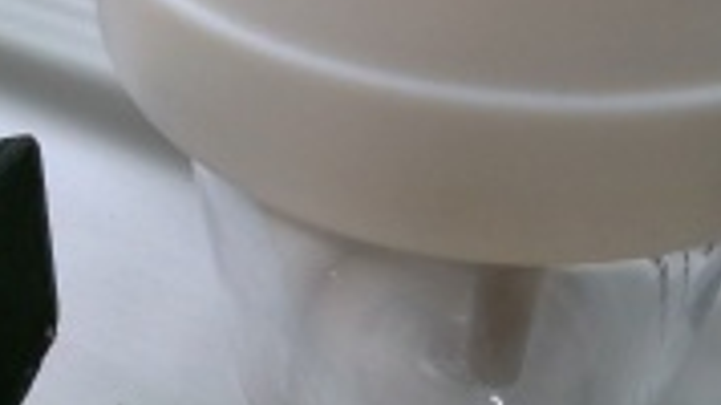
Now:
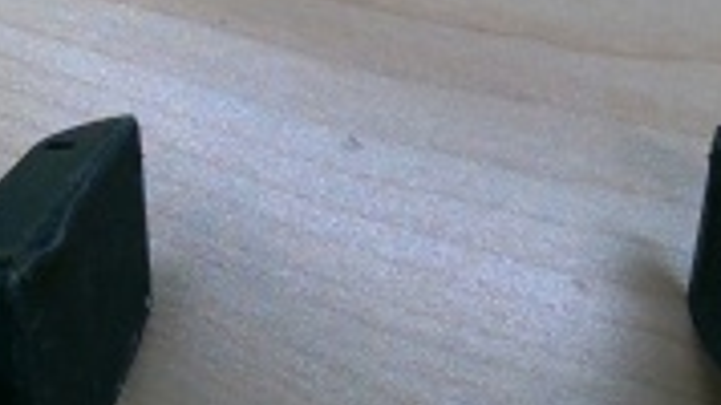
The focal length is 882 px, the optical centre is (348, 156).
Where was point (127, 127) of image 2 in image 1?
on the gripper
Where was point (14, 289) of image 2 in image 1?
on the gripper
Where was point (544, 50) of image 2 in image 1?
out of view
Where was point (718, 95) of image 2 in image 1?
out of view
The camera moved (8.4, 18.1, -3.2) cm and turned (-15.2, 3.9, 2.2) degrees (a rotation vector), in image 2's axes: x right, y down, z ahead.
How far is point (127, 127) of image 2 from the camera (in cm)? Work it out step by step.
Same point in image 1: it moves with the camera, so can't triangulate
Depth by eye ~ 9.1 cm
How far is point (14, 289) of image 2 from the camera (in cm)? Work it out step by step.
Same point in image 1: it moves with the camera, so can't triangulate
Depth by eye ~ 6.3 cm
